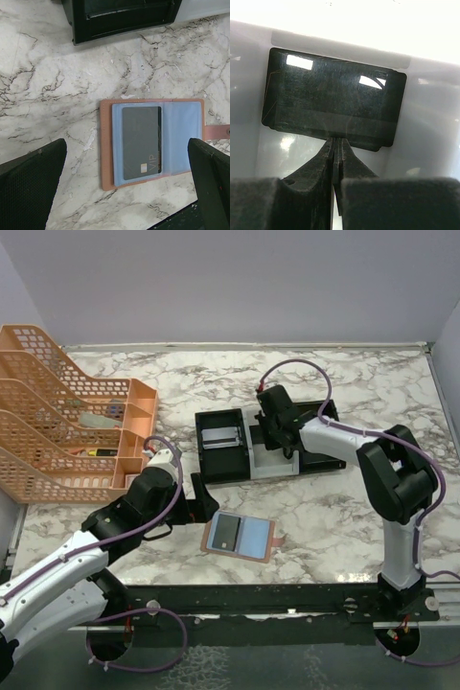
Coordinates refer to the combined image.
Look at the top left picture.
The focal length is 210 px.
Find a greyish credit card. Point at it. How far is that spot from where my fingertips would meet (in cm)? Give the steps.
Where the fingertips would meet: pixel (127, 142), depth ≈ 14.9 cm
Greyish credit card: pixel (141, 142), depth ≈ 25.3 cm
Forward = object depth - fingertip depth = 25.3 - 14.9 = 10.4 cm
Right of the fingertips ≈ 1.3 cm
Down from the fingertips ≈ 1.3 cm
Distance = sqrt(forward^2 + right^2 + down^2) = sqrt(10.4^2 + 1.3^2 + 1.3^2) = 10.6 cm
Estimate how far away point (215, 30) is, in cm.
31.7
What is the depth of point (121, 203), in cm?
25.5
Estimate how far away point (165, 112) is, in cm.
26.8
